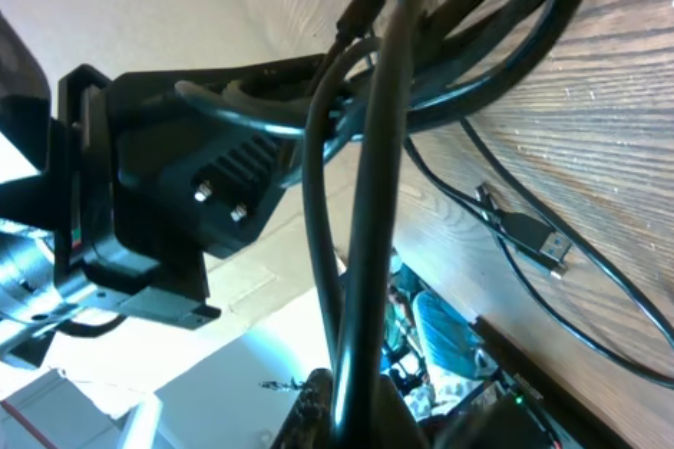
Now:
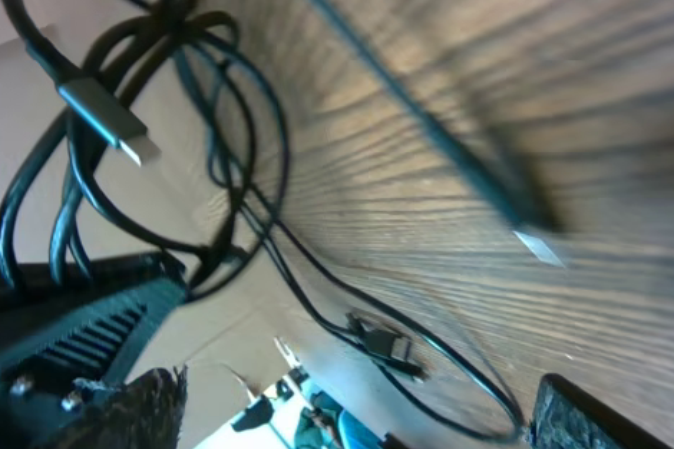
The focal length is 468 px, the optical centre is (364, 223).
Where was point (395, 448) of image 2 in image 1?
[485, 331]
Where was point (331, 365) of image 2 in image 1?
[428, 242]
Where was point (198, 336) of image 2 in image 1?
[295, 201]
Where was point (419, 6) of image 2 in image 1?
out of view
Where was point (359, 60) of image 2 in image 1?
out of view
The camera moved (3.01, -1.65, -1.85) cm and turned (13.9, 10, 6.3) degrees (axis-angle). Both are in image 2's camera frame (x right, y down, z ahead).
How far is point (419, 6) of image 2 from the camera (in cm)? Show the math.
Same point in image 1: out of view, so can't triangulate
Depth ≈ 11.6 cm
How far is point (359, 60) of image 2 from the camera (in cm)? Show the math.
Same point in image 1: out of view, so can't triangulate
Depth ≈ 15.0 cm
